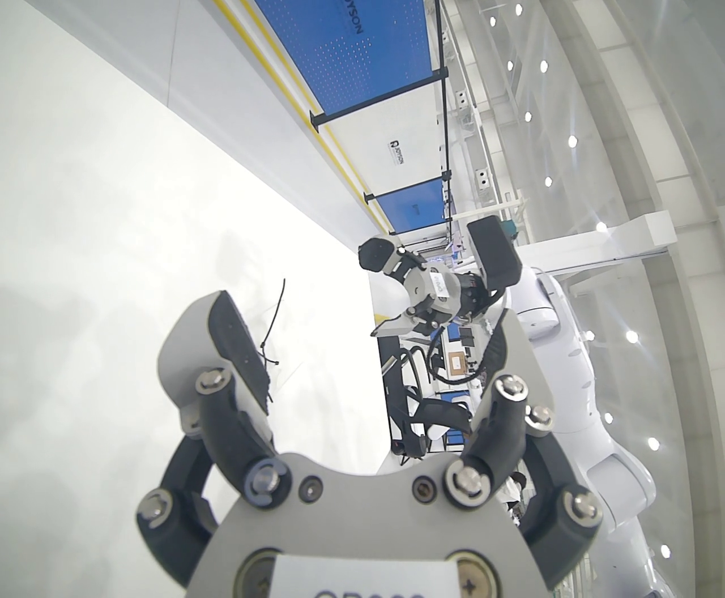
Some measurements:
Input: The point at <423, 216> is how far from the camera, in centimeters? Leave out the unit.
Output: 396.8
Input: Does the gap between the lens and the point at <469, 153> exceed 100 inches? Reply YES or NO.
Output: YES
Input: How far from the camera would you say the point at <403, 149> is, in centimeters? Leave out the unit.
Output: 272.5
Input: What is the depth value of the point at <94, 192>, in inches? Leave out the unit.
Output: 7.8
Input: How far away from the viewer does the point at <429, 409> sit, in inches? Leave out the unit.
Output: 61.0
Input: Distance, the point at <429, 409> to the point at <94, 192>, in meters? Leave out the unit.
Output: 1.632
